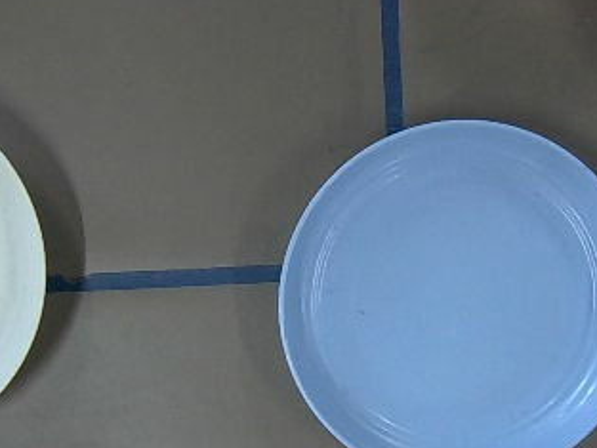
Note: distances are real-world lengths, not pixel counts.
The distance separating the point at x=164, y=250 and the point at x=386, y=56 is roughly 165 millimetres.
The point at x=50, y=231 has a depth from the camera of 510 millimetres.
Measured from the camera, the point at x=187, y=145 is 506 millimetres away.
Measured point to point, the point at x=441, y=445 and the point at x=187, y=145 are 221 millimetres apart.
Straight-line distance, the point at x=50, y=231 to the point at x=205, y=408: 132 millimetres.
